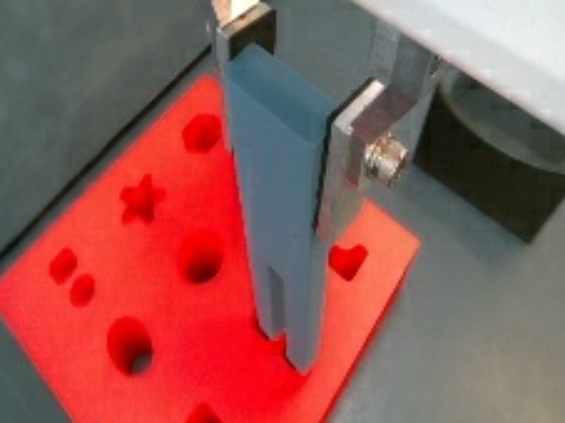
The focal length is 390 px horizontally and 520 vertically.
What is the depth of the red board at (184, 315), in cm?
27.1
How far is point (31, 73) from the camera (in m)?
0.356
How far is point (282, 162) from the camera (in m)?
0.128
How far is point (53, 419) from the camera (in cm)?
29.5
